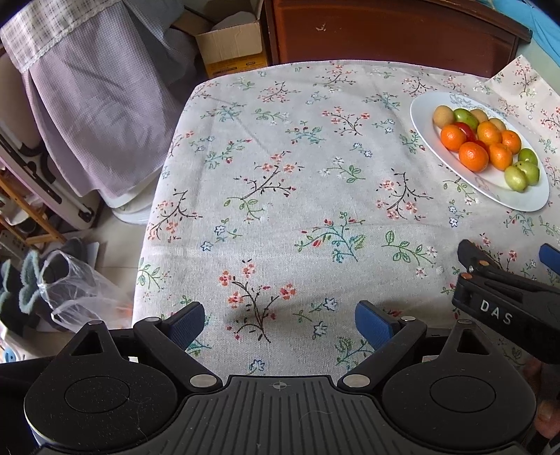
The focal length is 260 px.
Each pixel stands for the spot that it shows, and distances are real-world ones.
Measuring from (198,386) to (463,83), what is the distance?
512mm

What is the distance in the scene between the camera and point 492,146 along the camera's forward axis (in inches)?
7.84

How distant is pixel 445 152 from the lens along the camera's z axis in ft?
0.692

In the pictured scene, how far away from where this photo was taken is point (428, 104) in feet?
0.831

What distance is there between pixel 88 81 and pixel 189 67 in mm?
205

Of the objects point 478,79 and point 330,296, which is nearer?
point 330,296

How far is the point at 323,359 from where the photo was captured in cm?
14.8

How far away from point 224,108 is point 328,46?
0.602 feet

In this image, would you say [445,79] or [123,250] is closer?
[445,79]

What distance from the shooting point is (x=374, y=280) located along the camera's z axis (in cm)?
17.1

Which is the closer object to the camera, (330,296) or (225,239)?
(330,296)

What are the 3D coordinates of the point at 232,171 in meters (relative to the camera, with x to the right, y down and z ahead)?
(-0.046, -0.065, 0.235)

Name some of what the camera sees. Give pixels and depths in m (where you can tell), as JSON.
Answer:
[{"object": "cardboard box", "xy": [231, 46], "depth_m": 0.383}, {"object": "plastic bag", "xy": [77, 294]}, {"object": "plate", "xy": [525, 200]}]

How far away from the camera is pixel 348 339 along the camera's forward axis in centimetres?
15.2

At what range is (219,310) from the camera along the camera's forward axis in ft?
0.554

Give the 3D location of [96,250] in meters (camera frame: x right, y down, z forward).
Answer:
(-0.511, 0.025, 0.591)

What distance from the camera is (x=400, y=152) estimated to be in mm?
225

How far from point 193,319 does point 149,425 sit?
83 millimetres
